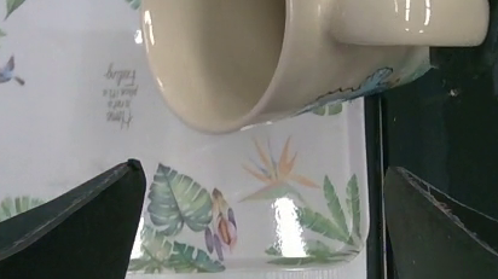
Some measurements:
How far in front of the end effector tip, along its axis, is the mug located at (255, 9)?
8.9 centimeters
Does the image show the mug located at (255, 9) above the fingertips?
yes
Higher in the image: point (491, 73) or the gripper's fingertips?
point (491, 73)
